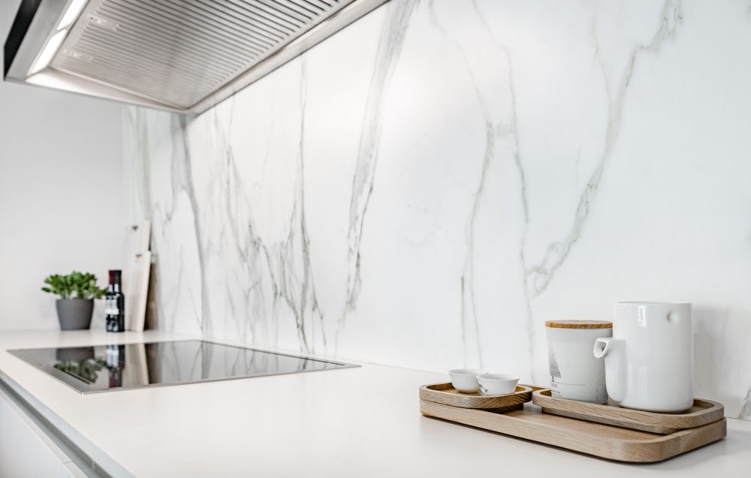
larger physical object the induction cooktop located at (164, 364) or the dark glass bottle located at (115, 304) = the induction cooktop
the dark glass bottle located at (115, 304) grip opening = 0.07 m
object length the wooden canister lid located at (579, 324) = 0.10 m
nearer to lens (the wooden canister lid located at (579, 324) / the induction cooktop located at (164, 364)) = the wooden canister lid
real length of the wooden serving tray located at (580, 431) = 0.40 m
